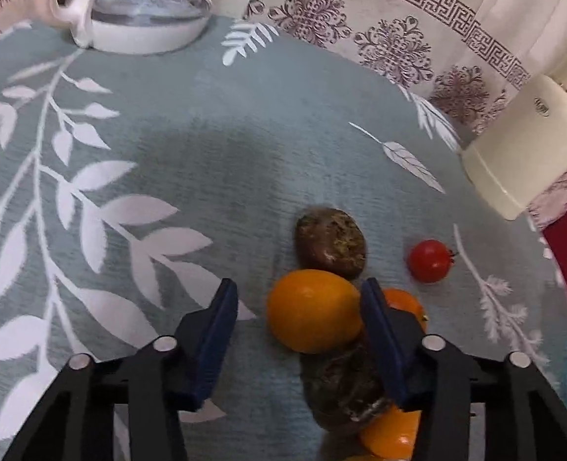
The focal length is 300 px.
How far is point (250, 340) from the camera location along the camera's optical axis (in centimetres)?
12.7

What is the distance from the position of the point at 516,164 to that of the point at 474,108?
26.7 centimetres

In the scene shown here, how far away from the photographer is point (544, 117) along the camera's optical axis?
0.235 meters

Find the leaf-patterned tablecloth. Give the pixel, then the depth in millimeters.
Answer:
(104, 164), 142 millimeters

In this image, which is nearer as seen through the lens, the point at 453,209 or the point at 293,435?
the point at 293,435

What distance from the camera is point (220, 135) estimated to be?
0.623ft

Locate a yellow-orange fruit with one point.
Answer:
(313, 311)

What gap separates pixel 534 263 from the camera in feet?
0.950

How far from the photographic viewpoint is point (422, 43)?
0.380 m

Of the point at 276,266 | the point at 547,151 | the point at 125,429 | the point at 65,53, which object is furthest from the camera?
the point at 547,151

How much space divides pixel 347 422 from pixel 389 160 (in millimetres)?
221

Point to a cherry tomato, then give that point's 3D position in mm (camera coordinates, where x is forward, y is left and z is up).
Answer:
(431, 261), at (178, -94, -21)

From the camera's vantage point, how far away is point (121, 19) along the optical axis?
0.602 feet

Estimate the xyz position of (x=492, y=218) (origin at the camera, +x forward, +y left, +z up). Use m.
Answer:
(0.300, -0.250, 0.011)

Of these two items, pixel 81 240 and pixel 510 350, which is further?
pixel 510 350

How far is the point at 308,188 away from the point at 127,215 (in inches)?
4.41

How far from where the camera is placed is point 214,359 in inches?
3.31

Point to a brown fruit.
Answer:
[331, 243]

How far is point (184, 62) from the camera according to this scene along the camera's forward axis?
0.228 meters

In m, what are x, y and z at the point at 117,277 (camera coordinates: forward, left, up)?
(0.117, 0.072, -0.021)

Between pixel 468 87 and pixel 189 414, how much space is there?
0.634 metres

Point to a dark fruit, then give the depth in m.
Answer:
(344, 385), 0.100 m
